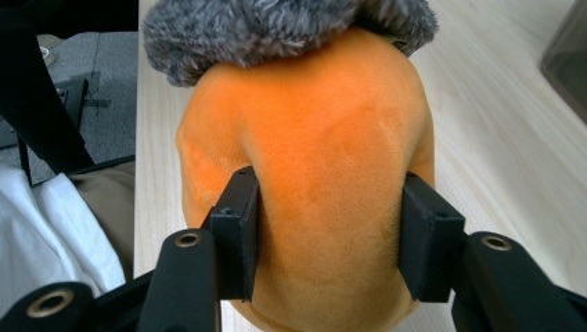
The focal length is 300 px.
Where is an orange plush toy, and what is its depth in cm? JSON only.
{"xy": [306, 108], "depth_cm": 8.2}
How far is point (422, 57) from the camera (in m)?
0.273
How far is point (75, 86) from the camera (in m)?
1.265
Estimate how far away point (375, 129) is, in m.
0.081
